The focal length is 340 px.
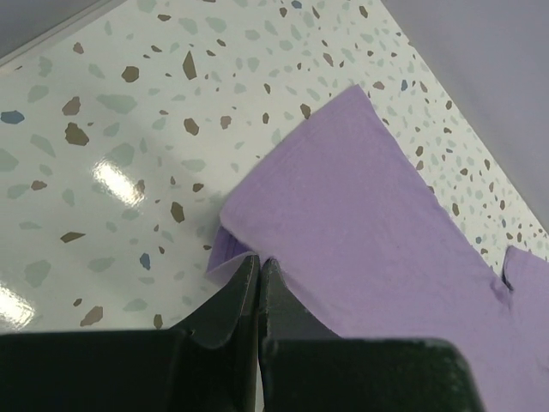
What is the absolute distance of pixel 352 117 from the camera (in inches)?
17.84

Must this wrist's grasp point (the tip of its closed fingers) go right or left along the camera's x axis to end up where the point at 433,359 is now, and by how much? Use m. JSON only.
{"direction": "right", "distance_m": 0.023}

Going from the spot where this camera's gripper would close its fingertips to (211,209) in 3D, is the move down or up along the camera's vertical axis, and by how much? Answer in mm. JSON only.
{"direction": "up", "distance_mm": 24}

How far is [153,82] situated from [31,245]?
0.189 metres

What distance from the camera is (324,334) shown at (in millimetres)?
34

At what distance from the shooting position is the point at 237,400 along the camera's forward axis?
0.063 metres

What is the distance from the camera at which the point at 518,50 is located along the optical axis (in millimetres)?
476

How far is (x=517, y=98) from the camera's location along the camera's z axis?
0.526 meters

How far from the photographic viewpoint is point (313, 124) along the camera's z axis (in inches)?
16.65

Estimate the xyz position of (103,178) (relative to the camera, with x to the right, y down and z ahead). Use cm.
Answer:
(-16.4, -2.8, 30.8)

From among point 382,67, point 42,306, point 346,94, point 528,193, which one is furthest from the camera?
point 528,193

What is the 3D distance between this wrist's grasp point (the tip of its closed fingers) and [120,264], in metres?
0.212

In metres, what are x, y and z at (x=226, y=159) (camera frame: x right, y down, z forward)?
(-0.059, -0.054, 0.365)

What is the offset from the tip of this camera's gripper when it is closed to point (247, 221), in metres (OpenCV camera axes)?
(-0.027, -0.010, 0.219)

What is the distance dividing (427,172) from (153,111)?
15.61 inches

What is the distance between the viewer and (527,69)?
48.6 cm

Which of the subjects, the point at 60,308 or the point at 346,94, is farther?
the point at 346,94

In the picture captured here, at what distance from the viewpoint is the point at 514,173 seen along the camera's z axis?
0.616 m

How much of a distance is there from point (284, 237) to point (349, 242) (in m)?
0.093

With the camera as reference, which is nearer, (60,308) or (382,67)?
(60,308)

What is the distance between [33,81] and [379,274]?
16.88 inches

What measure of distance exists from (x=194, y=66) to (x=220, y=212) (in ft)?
0.530

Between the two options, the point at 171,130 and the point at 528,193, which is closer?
the point at 171,130

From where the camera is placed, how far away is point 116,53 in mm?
327

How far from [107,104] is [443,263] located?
1.586 ft

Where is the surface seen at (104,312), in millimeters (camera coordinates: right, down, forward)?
(-157, 92, 296)

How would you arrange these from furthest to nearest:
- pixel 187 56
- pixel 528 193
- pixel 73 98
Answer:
pixel 528 193 > pixel 187 56 > pixel 73 98
